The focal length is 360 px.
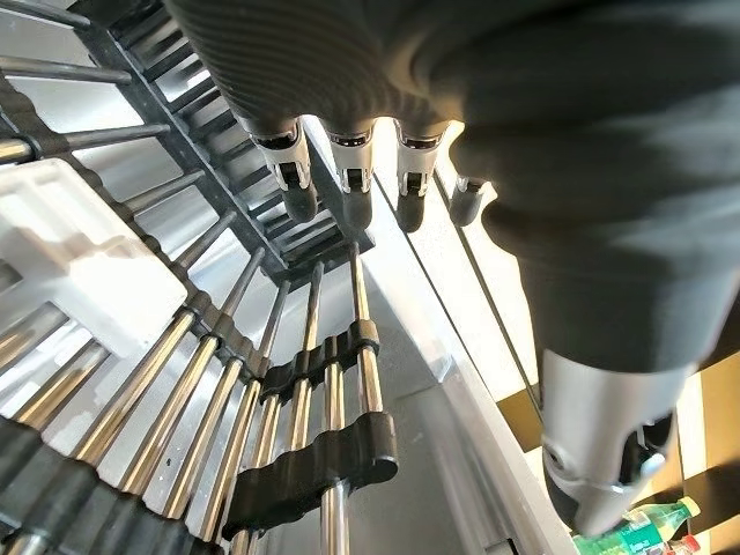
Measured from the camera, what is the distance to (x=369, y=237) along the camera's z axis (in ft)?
0.89

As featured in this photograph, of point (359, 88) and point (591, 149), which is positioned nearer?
point (591, 149)

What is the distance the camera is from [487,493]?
0.27m

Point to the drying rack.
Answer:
[313,383]

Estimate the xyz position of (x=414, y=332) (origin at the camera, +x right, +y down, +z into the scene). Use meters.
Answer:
(0.034, 0.031, 0.321)

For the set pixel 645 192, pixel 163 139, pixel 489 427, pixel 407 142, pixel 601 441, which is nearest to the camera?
pixel 645 192

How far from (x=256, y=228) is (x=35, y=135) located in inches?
5.20

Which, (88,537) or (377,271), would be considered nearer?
(88,537)

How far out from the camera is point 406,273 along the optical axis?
0.32 metres

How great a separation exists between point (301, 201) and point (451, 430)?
0.827 ft

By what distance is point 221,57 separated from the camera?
0.07 metres

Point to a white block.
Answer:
(69,260)

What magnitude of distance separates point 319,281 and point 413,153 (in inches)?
4.82

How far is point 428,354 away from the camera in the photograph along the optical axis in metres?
0.34

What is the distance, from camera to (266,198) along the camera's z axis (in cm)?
25.0

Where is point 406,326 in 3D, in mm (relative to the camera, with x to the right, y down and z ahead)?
(27, 25, 314)

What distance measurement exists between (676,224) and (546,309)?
0.02 metres

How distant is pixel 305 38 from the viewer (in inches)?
2.50

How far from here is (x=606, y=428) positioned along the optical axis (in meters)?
0.06
